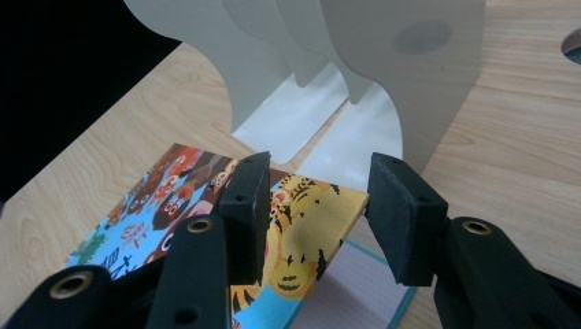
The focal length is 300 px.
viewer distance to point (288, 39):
8.8 inches
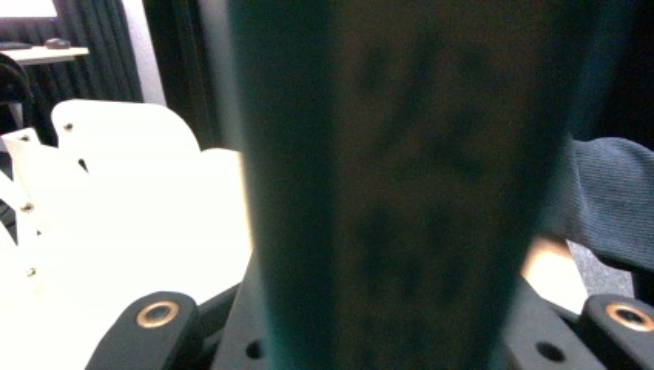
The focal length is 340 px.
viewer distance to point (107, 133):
12.2 inches
